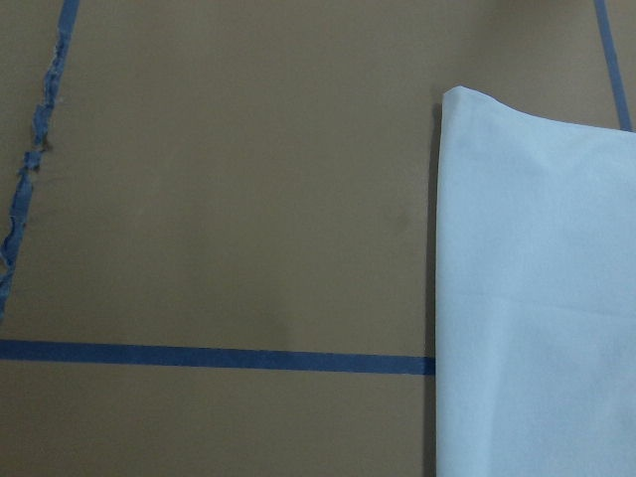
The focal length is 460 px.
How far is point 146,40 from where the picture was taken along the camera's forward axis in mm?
303

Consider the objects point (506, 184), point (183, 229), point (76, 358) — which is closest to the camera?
point (76, 358)

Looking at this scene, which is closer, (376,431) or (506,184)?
(376,431)

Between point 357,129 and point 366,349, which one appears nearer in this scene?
point 366,349

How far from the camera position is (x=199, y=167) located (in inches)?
11.06

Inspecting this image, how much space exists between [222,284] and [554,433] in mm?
204

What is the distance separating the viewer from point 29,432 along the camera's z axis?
0.225 metres

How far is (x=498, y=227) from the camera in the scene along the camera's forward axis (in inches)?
11.51

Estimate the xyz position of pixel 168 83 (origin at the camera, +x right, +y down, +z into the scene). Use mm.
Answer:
(-96, -101, 296)

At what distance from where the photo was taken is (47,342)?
0.239 meters

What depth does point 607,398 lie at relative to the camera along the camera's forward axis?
26.8 cm

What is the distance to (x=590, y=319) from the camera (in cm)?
28.3

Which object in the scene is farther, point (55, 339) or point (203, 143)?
point (203, 143)

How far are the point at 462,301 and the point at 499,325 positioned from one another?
0.025 meters

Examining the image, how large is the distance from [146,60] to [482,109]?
0.227m

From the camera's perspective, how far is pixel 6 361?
233 millimetres

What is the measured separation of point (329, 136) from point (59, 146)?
16.3 cm

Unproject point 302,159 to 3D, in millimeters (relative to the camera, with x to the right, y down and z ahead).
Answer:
(-10, -52, 293)

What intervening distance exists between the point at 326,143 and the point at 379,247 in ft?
0.250

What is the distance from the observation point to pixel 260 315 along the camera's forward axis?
0.258m

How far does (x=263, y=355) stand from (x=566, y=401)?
17.5 cm

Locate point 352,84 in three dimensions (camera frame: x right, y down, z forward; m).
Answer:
(0.023, -0.107, 0.316)

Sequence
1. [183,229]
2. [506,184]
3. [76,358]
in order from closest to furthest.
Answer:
[76,358] < [183,229] < [506,184]
